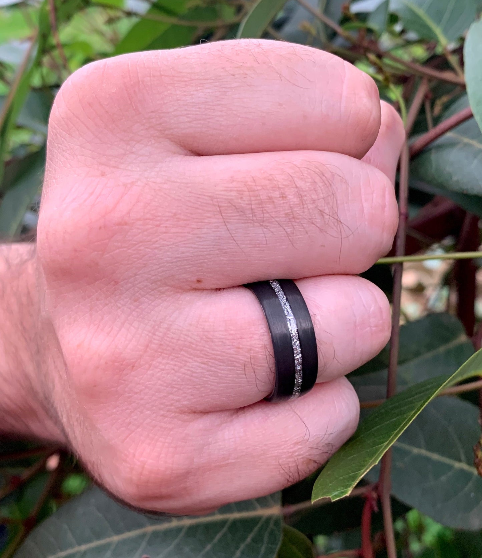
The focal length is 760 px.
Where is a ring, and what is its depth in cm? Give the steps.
Position in the image: (289, 337)
Opposite edges: (278, 280), (299, 395)
Size in the image = √((299 − 278)² + (395 − 280)²) = 117 px
Physical size ≈ 2.2 cm
Distance = focal length × physical size ÷ size in the image = 760 × 2.2 ÷ 117 = 14.3 cm
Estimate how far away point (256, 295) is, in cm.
14.6
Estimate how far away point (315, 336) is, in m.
0.14
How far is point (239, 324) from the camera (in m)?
0.14
